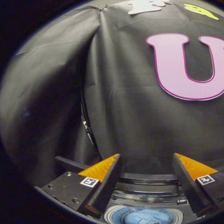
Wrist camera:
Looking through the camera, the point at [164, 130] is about 30.7 centimeters away.
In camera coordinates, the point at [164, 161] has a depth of 31.7 centimeters.
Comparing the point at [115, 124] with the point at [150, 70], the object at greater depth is the point at [115, 124].
